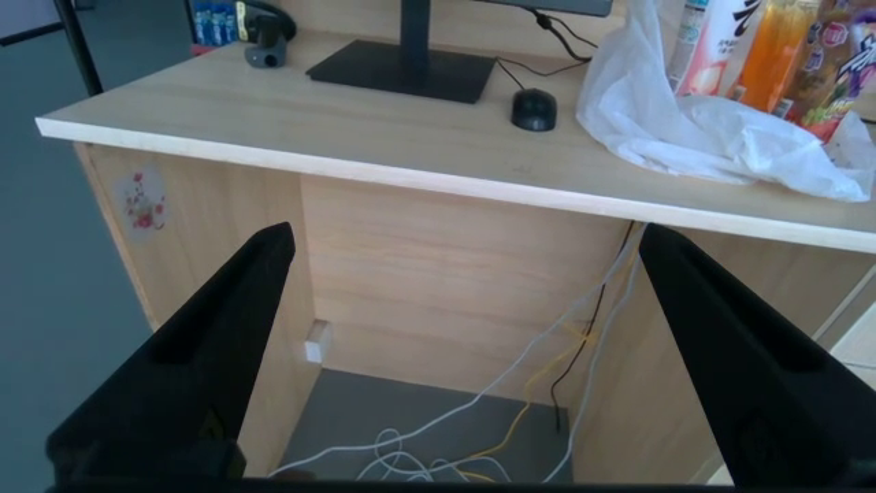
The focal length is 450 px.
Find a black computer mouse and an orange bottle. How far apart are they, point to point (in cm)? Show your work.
Black computer mouse: at (534, 111), depth ≈ 51.1 cm
Orange bottle: at (786, 29), depth ≈ 48.2 cm
Offset in the image plane ≈ 27.3 cm
Depth offset = 51.1 − 48.2 = 2.9 cm
Total distance = √(offset in the image plane² + depth offset²) = √(27.3² + 2.9²) = 27.5 cm
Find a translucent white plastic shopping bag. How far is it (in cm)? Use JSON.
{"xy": [698, 136], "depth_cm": 42.5}
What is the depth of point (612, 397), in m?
1.01
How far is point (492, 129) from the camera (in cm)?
50.4
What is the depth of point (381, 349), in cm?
130.3
